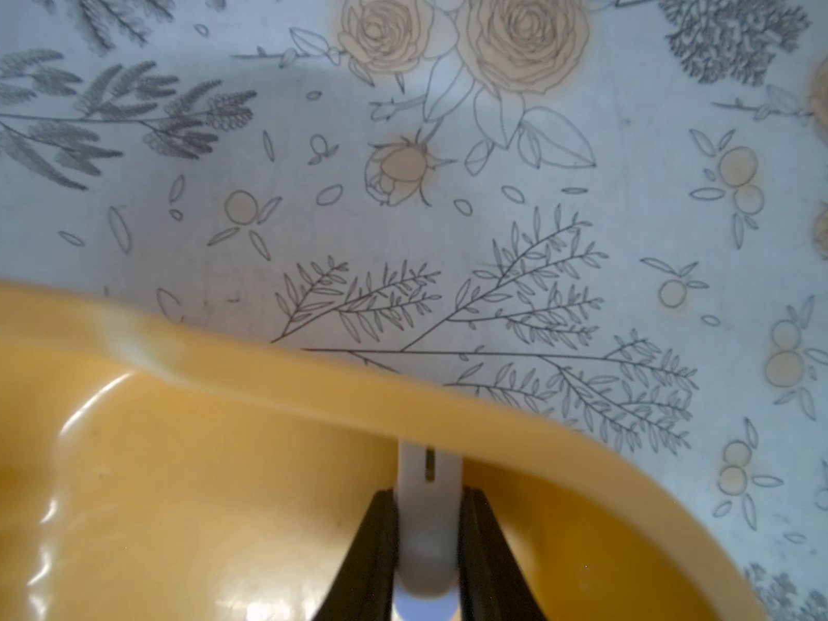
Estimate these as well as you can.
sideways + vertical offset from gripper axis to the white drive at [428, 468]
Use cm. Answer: left: 0.0 centimeters, then up: 1.8 centimeters
